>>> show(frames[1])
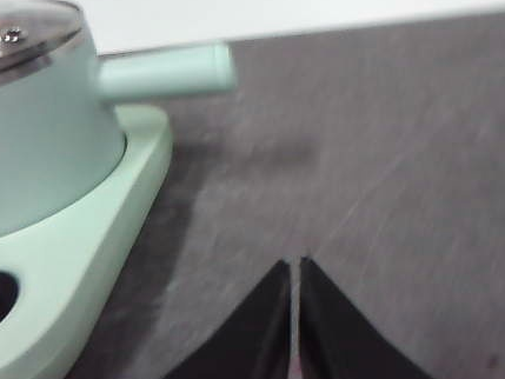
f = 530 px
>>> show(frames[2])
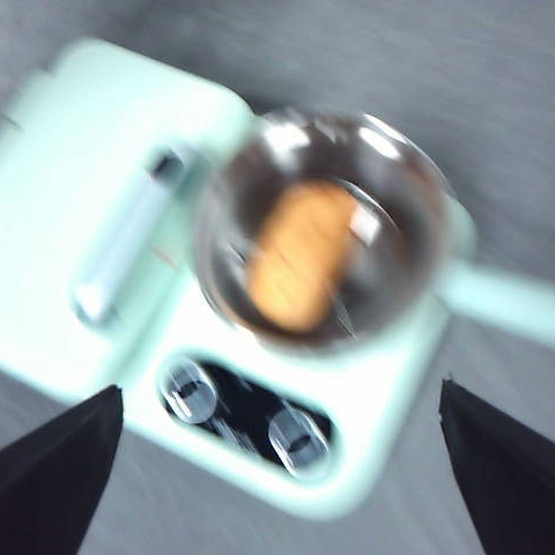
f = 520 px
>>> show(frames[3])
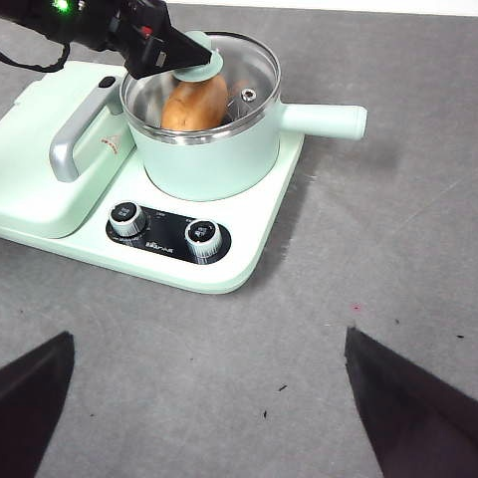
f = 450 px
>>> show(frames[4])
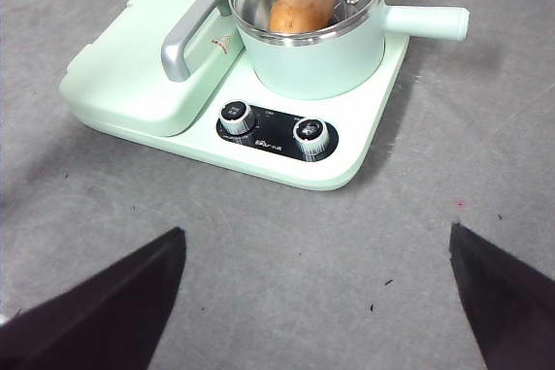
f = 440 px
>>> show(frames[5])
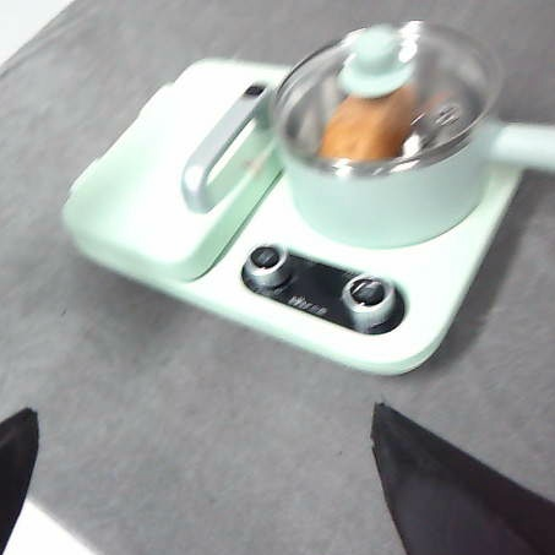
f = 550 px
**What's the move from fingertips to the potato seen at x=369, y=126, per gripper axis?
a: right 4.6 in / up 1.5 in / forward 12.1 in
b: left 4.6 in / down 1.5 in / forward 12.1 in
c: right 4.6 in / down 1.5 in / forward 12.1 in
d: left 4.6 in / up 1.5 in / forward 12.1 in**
a

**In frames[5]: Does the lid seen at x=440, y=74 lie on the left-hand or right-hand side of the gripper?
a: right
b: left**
a

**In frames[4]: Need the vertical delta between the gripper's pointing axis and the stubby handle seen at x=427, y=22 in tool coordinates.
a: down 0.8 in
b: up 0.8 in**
b

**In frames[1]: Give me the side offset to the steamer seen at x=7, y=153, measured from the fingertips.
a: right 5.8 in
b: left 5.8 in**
b

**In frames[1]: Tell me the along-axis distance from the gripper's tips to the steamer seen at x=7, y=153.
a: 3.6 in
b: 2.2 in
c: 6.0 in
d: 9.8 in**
c

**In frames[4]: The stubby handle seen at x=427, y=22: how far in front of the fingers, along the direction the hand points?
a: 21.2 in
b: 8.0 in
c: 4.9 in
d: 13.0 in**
d

